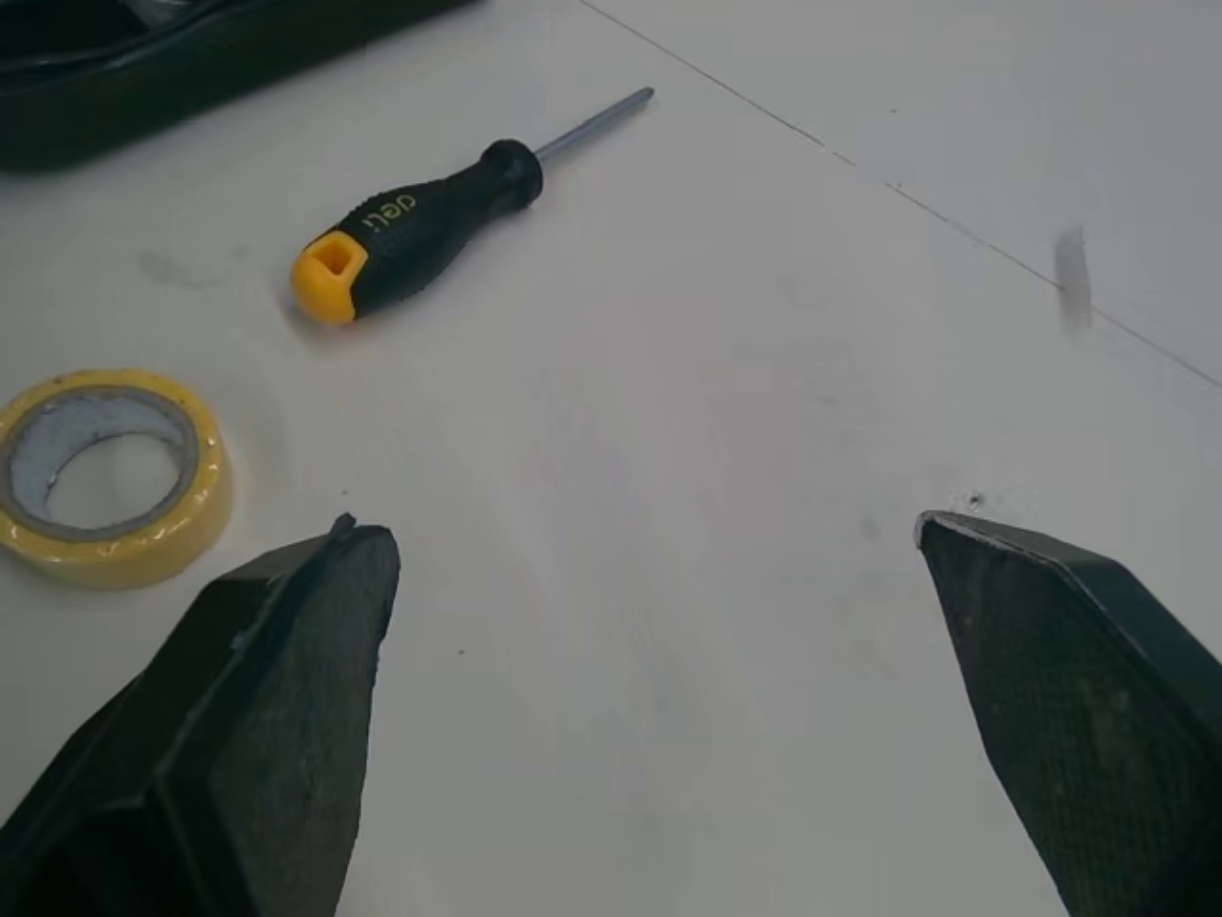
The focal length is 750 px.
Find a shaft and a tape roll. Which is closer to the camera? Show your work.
Shaft: at (625, 106), depth ≈ 28.7 cm
Tape roll: at (52, 421), depth ≈ 17.4 cm
Depths: 17.4 < 28.7
Closer to the camera: tape roll
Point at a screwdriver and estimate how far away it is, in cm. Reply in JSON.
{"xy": [392, 247], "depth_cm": 20.8}
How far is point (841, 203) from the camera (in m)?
0.297
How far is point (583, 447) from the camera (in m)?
0.223
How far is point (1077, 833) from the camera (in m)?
0.068
